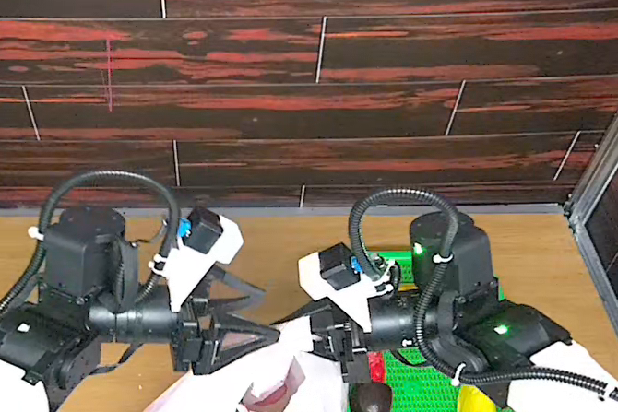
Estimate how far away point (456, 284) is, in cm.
59.3
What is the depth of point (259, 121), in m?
1.086
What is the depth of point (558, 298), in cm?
114.2
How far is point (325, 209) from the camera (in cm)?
123.0
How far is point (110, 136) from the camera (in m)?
1.114
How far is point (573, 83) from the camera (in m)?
1.051
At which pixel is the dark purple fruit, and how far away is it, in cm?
(370, 403), 92.5 cm
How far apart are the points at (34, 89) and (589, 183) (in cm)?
95.2
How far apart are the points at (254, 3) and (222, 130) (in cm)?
22.6
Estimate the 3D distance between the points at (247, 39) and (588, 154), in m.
0.632
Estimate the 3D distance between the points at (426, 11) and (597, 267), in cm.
57.7
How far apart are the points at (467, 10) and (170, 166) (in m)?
0.519
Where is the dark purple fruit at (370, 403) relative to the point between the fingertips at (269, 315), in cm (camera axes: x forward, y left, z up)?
25.3, -15.5, -13.4
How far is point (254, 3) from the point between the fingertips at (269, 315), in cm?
48.4
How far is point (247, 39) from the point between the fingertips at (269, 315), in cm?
48.7
